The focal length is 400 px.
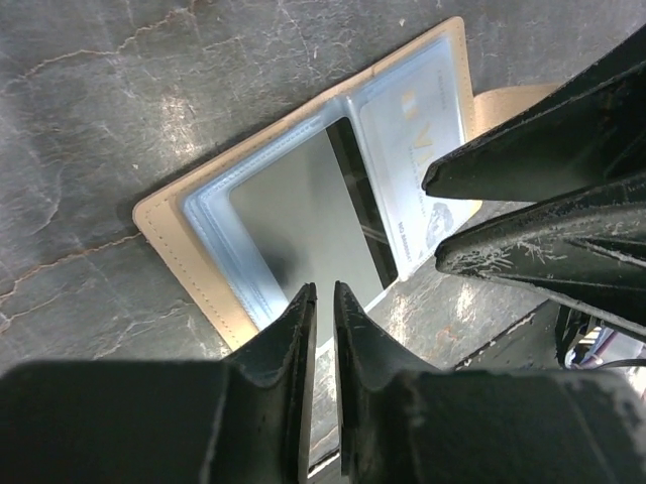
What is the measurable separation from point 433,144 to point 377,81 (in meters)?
0.04

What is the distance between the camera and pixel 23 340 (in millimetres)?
114

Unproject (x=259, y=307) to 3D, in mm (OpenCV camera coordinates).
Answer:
(-27, 25, 153)

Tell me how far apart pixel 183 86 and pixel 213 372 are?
108 millimetres

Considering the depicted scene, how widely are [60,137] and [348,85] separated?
0.10m

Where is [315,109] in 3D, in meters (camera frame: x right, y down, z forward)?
(-0.005, -0.049, 0.145)

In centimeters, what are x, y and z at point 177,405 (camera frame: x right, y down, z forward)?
(-1.2, 1.3, 3.1)

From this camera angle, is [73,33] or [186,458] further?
[73,33]

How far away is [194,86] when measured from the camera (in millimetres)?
119

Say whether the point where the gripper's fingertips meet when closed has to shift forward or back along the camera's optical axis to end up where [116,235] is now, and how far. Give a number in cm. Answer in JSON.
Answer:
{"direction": "back", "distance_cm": 2.9}

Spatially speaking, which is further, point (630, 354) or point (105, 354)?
point (630, 354)

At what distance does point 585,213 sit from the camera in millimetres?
99

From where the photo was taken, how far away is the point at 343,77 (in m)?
0.15

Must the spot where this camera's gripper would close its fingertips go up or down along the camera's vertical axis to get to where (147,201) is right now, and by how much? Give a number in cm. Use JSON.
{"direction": "up", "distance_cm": 3.2}

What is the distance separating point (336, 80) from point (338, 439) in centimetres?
19.1

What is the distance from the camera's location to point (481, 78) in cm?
19.9

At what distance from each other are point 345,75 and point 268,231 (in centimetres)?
6.7

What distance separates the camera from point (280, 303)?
0.517 feet

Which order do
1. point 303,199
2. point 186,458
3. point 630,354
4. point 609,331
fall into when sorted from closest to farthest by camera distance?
1. point 186,458
2. point 303,199
3. point 609,331
4. point 630,354

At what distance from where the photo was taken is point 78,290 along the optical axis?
0.12 meters

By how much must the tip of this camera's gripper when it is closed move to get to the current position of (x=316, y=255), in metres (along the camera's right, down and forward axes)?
(-0.003, -0.015, 0.010)

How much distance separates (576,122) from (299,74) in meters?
0.09

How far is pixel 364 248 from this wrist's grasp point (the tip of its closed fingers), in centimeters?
3.5

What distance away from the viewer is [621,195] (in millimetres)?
96

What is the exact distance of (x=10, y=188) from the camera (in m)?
0.10

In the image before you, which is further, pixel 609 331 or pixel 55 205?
pixel 609 331

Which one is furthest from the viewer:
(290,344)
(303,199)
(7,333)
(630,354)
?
(630,354)
